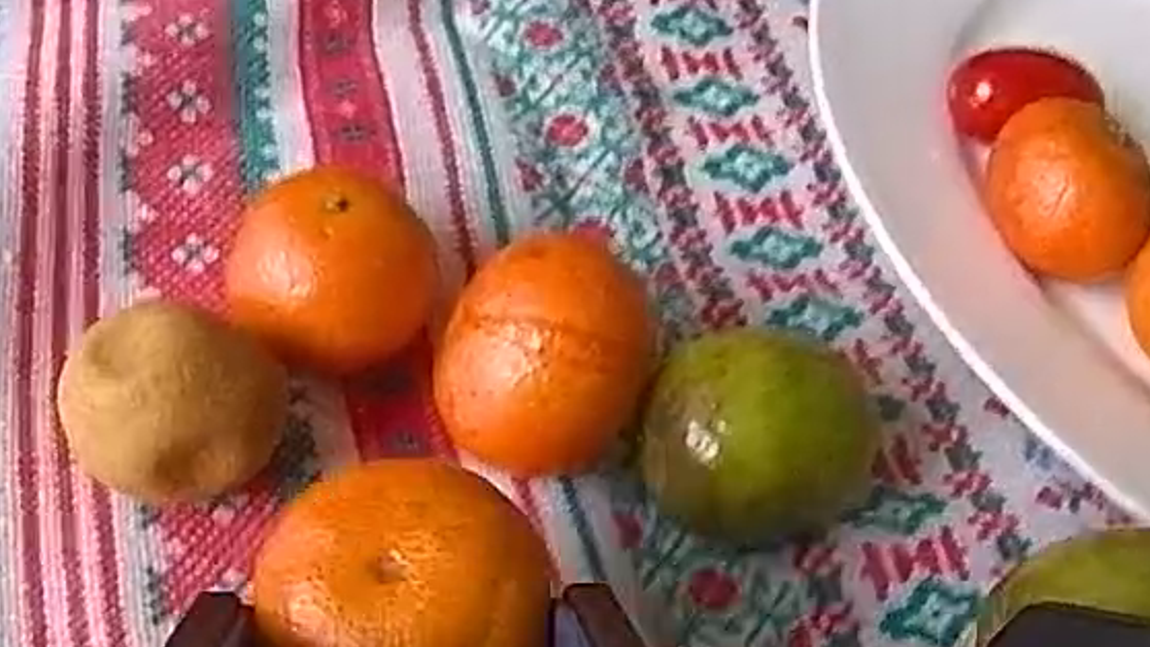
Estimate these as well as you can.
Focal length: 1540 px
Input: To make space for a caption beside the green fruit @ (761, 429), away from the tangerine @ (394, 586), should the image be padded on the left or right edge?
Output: Right.
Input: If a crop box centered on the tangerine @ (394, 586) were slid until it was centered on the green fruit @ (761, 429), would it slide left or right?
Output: Right.
